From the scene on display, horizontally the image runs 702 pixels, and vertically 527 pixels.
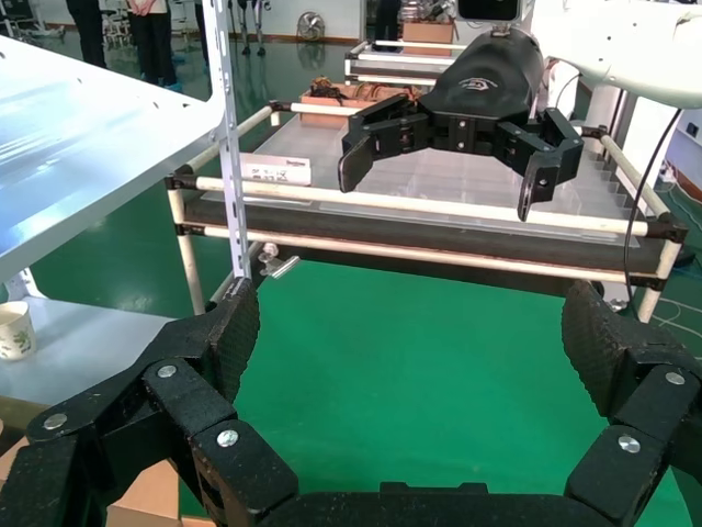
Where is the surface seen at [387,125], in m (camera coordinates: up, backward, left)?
(0.096, -0.333, -0.026)

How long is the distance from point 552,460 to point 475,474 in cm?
9.4

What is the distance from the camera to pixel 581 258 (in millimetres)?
971

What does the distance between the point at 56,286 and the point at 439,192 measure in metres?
1.856

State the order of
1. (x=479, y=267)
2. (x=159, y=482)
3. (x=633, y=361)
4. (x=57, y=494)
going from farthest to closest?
1. (x=479, y=267)
2. (x=159, y=482)
3. (x=633, y=361)
4. (x=57, y=494)

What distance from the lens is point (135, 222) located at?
8.760 ft

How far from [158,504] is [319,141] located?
3.993ft

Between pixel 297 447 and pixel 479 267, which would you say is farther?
pixel 479 267

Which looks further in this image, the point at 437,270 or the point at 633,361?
the point at 437,270

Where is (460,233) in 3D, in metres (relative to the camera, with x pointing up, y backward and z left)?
(0.066, -1.032, -0.240)

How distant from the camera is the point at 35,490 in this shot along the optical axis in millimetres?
80

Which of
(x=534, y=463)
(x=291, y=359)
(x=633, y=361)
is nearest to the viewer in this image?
(x=633, y=361)

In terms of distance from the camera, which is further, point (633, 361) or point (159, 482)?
point (159, 482)

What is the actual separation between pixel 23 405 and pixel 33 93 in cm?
42.8

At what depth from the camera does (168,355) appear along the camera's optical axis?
0.389 feet

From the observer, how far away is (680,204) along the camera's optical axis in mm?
3000

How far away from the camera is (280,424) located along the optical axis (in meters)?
0.566

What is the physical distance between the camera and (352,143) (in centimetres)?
33.2

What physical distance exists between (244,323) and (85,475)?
60mm

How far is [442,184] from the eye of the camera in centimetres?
116.4

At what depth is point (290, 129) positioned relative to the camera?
1.570 meters

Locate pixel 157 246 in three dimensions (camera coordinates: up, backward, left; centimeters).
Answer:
(8.4, -246.5, 96.3)

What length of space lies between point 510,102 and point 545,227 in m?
0.756
